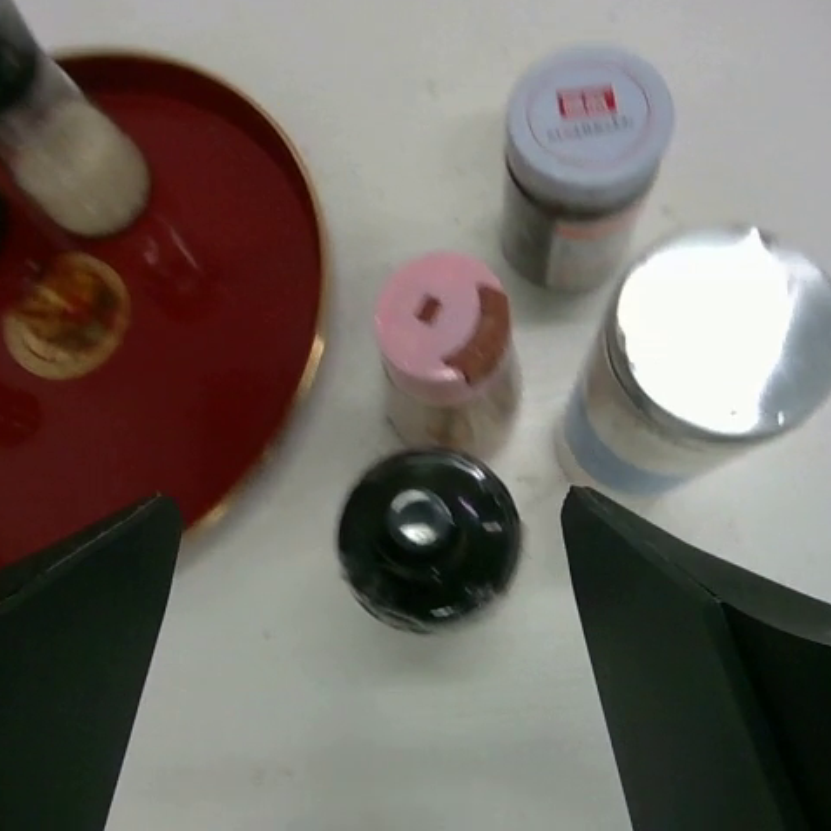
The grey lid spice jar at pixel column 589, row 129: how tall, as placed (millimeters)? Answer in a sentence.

In this pose, the height of the grey lid spice jar at pixel column 589, row 129 is 96 mm.

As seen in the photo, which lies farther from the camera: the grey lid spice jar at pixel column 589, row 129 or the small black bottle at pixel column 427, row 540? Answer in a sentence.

Comparing the grey lid spice jar at pixel column 589, row 129 with the small black bottle at pixel column 427, row 540, the object at greater depth is the grey lid spice jar.

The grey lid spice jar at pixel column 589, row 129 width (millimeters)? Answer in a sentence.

To fit around the grey lid spice jar at pixel column 589, row 129, the fingers should spread 55 mm.

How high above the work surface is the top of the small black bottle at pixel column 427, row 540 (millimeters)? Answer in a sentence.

Measured up from the work surface, the highest point of the small black bottle at pixel column 427, row 540 is at 131 mm.

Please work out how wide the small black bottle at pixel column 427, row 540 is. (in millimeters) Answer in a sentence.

The estimated width of the small black bottle at pixel column 427, row 540 is 53 mm.

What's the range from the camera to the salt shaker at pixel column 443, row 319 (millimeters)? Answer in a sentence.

The salt shaker at pixel column 443, row 319 appears at a camera distance of 224 mm.

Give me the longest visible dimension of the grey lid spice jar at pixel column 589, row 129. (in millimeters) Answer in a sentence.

Lengthwise, the grey lid spice jar at pixel column 589, row 129 comes in at around 105 mm.

